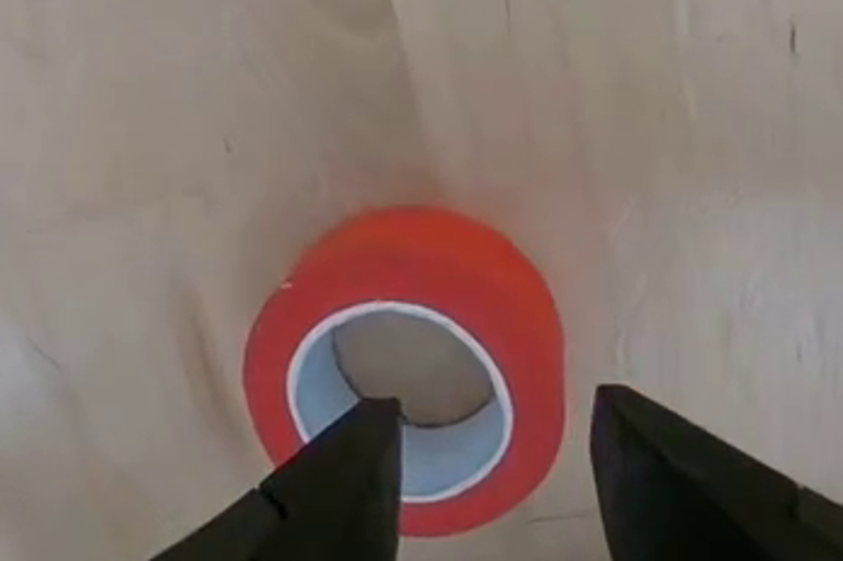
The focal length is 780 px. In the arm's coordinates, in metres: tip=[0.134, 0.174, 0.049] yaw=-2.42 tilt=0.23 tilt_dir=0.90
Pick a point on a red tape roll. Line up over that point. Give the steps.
Red tape roll: pixel (419, 263)
Where the gripper would land: (510, 342)
Error right in the image ≈ -0.016 m
Error up in the image ≈ 0.012 m
Image right, in the arm's axes = (cos(yaw), sin(yaw)) = (cos(-2.42), sin(-2.42)) = (-0.751, -0.661)
Image up, in the arm's axes = (-sin(yaw), cos(yaw)) = (0.661, -0.751)
Move = error right · image right + error up · image up = -0.016 · (-0.751, -0.661) + 0.012 · (0.661, -0.751) = (0.020, 0.002) m
Goal = tip + move = (0.134, 0.174) + (0.020, 0.002) = (0.154, 0.176) m
Distance to move = √(0.020² + 0.002²) = 0.02010 m
Already lined up (within 0.02 m)? 0.02010 ≥ 0.02, so no
